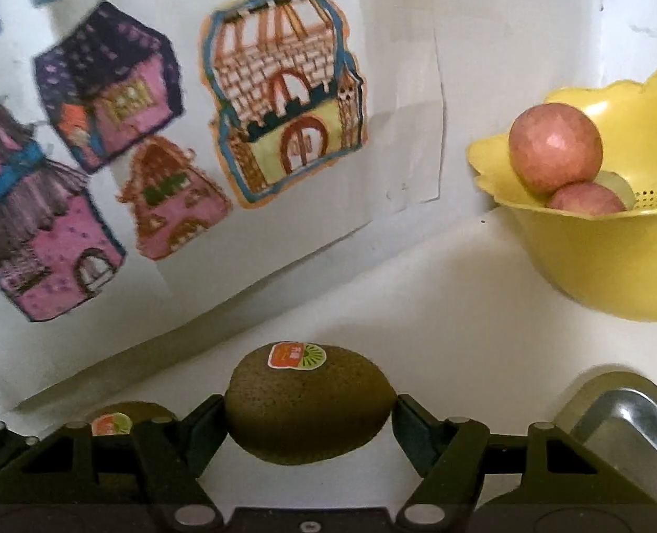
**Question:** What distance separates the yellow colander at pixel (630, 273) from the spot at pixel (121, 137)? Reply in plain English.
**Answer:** The distance of the yellow colander at pixel (630, 273) from the spot at pixel (121, 137) is about 23.3 centimetres.

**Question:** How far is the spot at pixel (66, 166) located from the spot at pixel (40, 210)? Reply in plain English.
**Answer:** Measured in 3D, the distance from the spot at pixel (66, 166) to the spot at pixel (40, 210) is 2.5 centimetres.

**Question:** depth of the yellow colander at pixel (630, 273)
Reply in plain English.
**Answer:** From where the picture was taken, the yellow colander at pixel (630, 273) is about 14.0 centimetres away.

